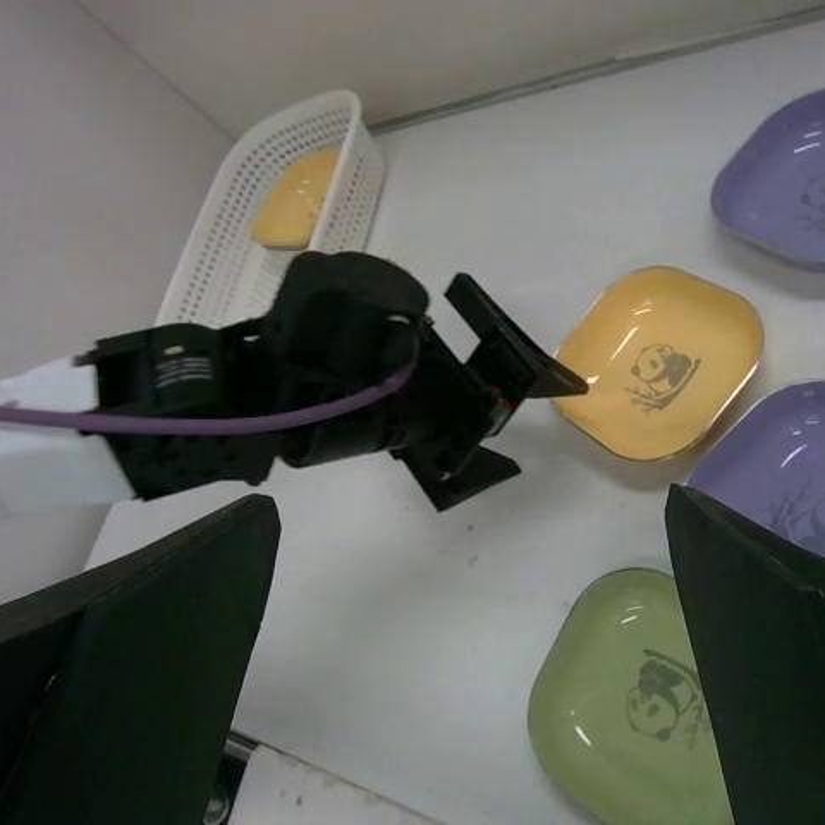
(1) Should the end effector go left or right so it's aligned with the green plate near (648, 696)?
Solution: right
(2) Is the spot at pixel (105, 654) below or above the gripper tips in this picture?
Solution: below
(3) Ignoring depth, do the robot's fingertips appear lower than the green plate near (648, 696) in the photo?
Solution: no
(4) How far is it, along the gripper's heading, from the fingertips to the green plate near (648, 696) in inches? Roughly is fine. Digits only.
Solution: 2
